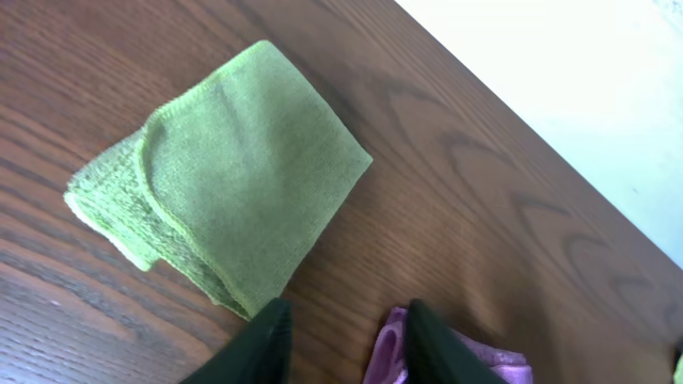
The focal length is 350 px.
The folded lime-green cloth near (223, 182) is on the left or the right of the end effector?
left
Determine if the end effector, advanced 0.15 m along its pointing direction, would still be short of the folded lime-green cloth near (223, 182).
no
